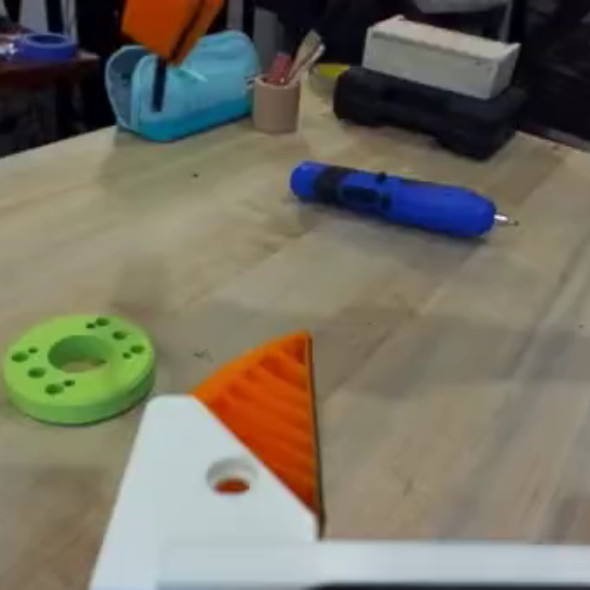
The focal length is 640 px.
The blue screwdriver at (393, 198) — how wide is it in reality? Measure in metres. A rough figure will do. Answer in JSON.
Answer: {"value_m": 0.05}
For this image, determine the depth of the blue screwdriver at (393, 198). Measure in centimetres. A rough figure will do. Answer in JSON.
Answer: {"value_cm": 61}
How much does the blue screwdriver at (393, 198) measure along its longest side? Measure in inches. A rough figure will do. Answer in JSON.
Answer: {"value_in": 8}
